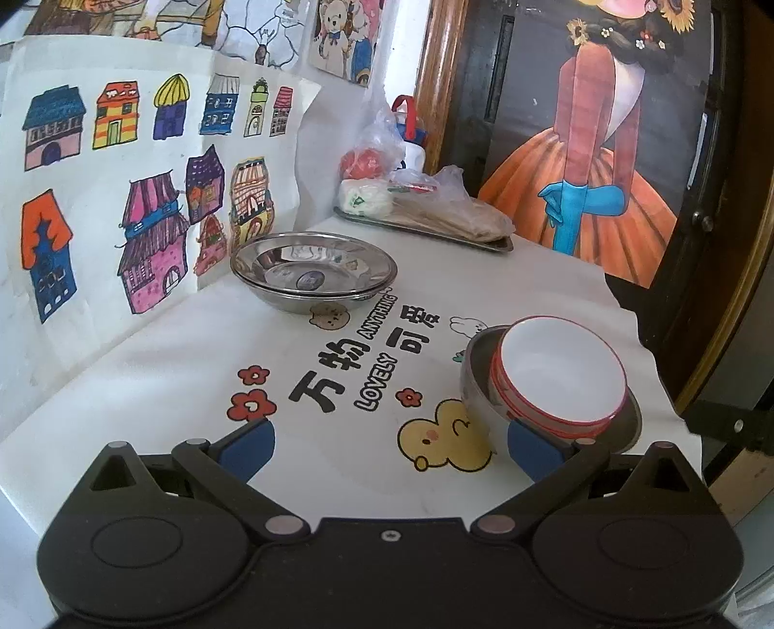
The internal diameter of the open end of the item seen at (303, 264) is 15.0 cm.
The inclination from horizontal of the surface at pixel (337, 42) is 87 degrees.
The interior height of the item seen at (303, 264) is 2.6 cm.
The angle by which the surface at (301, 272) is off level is 4 degrees.
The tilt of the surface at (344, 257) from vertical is 58 degrees.
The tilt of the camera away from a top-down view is 60 degrees.
